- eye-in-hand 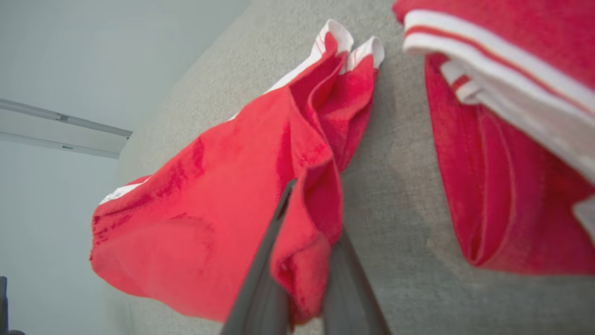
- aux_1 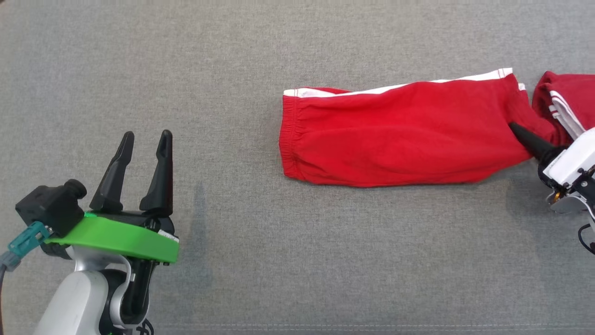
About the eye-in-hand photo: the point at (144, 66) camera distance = 68.9 centimetres
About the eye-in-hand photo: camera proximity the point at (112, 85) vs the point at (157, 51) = the point at (157, 51)
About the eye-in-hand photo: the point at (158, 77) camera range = 73.7 centimetres
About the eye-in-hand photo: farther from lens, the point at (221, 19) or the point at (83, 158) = the point at (83, 158)
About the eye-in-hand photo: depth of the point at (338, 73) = 14.1 centimetres
